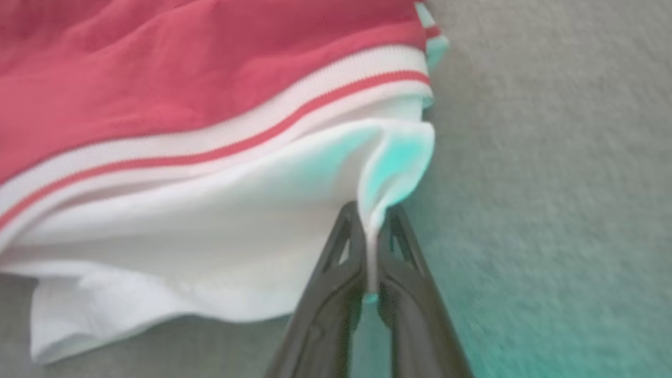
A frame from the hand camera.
Prompt: Which is nearer to us in this shot, point 259,190 or point 251,0?
1: point 251,0 2: point 259,190
Response: 2: point 259,190

Prompt: Give me the depth of point 154,78.
1: 9.3cm 2: 13.5cm 3: 6.3cm
Response: 2: 13.5cm

Prompt: How far is point 251,0 from point 552,92?
1: 6.8cm 2: 15.6cm 3: 4.5cm 4: 10.3cm
Response: 4: 10.3cm

Prompt: Camera-to-point 552,92 range?
1: 22.2cm 2: 12.8cm
Response: 2: 12.8cm

Prompt: From this vantage point, how far off is point 585,154?
1: 6.0cm 2: 11.2cm
Response: 2: 11.2cm

Prompt: depth from camera for point 570,181
1: 18.7cm 2: 6.3cm 3: 10.9cm 4: 3.7cm
Response: 3: 10.9cm

Prompt: the camera and point 46,203 less than 5cm apart?
1: Yes 2: No
Response: 2: No

